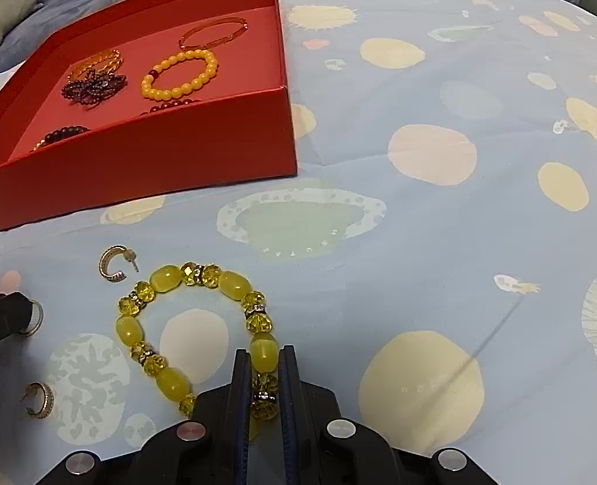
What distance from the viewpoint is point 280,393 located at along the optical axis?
97mm

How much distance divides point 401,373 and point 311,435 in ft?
0.167

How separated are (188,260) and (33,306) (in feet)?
0.299

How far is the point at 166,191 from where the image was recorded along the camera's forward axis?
0.553 ft

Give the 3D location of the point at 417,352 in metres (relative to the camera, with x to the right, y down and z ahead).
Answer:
(0.043, 0.038, 0.120)

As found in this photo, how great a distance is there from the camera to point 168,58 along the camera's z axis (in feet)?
0.853

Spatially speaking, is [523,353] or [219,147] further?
[219,147]

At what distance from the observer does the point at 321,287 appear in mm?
137

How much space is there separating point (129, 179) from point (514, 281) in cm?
18.0

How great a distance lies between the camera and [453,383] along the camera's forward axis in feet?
0.366

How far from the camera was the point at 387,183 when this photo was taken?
0.162 m

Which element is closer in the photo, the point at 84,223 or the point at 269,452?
the point at 269,452

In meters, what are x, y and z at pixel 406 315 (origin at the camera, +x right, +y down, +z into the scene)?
(0.041, 0.026, 0.128)

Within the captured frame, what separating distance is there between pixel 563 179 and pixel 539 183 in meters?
0.020

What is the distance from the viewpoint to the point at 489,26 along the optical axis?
0.834 ft

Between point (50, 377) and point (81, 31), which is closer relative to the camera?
point (50, 377)

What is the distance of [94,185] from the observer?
15.9 cm

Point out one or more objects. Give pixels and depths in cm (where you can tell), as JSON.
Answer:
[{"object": "pale blue planet-print cloth", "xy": [494, 173], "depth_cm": 16.0}, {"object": "yellow bead bracelet", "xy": [169, 284]}]
